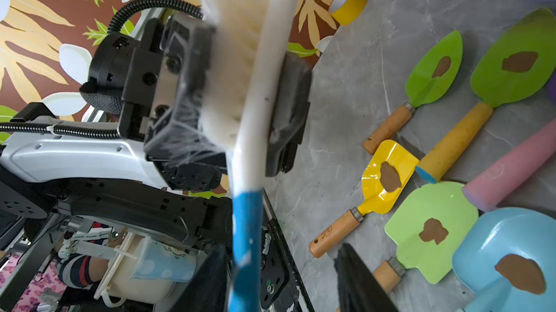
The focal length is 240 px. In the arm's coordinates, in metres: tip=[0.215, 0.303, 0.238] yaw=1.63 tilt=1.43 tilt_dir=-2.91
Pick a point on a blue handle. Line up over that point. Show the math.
Blue handle: at (244, 299)
Spot straight below the gripper: below the picture
Error right in the picture ≈ 0.008 m
Error up in the picture ≈ -0.019 m (as if seen from straight overhead; perspective puts the point's pixel above the landing spot)
Picture right, in the arm's axes = (cos(yaw), sin(yaw)) = (cos(1.63), sin(1.63)) = (-0.059, 0.998)
Picture up, in the arm's axes = (-sin(yaw), cos(yaw)) = (-0.998, -0.059)
Move = error right × picture right + error up × picture up = 0.008 × (-0.059, 0.998) + (-0.019) × (-0.998, -0.059) = (0.018, 0.009) m
New position = tip + move = (0.215, 0.303) + (0.018, 0.009) = (0.233, 0.312) m
Length of the move = √(0.018² + 0.009²) = 0.02012 m
Lined up already (within 0.02 m)? 0.02012 ≥ 0.02, so no
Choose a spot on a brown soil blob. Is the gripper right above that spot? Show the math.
Brown soil blob: at (516, 268)
Spot straight below the gripper: below the picture
Error right in the picture ≈ 0.038 m
Error up in the picture ≈ 0.041 m
Picture right, in the arm's axes = (cos(yaw), sin(yaw)) = (cos(1.63), sin(1.63)) = (-0.059, 0.998)
Picture up, in the arm's axes = (-sin(yaw), cos(yaw)) = (-0.998, -0.059)
Move = error right × picture right + error up × picture up = 0.038 × (-0.059, 0.998) + 0.041 × (-0.998, -0.059) = (-0.043, 0.036) m
New position = tip + move = (0.215, 0.303) + (-0.043, 0.036) = (0.172, 0.339) m
Length of the move = √((-0.043)² + 0.036²) = 0.056 m
Lined up (within 0.02 m)? 0.056 ≥ 0.02, so no
